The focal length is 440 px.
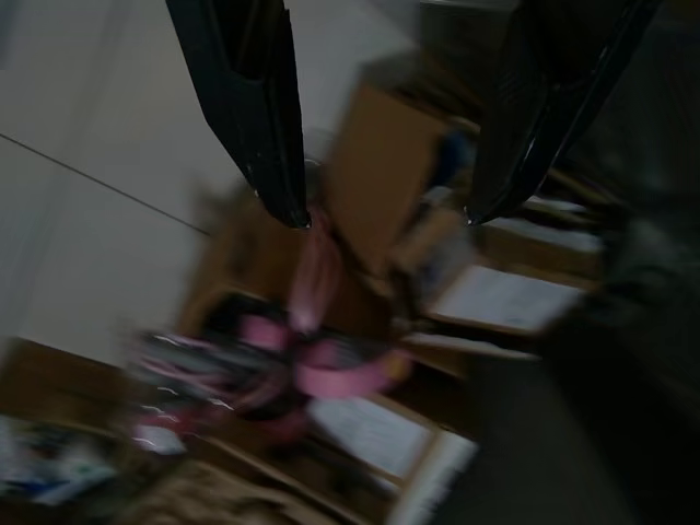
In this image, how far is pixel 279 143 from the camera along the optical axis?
79 mm

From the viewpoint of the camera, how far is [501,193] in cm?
9.3

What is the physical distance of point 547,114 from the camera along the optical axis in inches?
2.84

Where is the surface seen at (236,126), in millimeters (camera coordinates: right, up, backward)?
(-20, 25, -76)

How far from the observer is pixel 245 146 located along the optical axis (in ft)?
0.260

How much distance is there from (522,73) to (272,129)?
4.6cm

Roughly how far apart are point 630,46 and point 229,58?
6.0 centimetres

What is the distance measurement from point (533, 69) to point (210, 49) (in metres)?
0.052

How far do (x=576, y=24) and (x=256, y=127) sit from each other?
2.17 inches

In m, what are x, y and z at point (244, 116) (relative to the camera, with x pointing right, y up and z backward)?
(-0.018, 0.026, -0.074)

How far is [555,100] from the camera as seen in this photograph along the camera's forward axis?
70 millimetres

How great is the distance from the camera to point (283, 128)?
7.9 cm

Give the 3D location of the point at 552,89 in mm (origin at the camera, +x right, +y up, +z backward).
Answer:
(32, 29, -69)

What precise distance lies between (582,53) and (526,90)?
12 mm

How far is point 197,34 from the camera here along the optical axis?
6.2cm

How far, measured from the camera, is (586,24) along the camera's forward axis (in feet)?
0.220

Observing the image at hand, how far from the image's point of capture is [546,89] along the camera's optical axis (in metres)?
0.070
